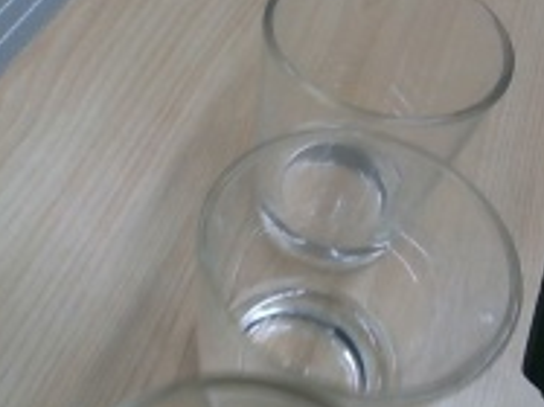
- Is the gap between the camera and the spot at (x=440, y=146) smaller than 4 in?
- no
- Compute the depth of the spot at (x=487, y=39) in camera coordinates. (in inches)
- approximately 8.4 in
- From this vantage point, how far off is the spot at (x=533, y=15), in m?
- approximately 0.353 m
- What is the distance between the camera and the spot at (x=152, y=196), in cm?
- approximately 25.4 cm
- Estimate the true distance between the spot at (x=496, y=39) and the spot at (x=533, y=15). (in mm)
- approximately 163 mm
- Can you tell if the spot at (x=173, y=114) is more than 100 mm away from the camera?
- yes
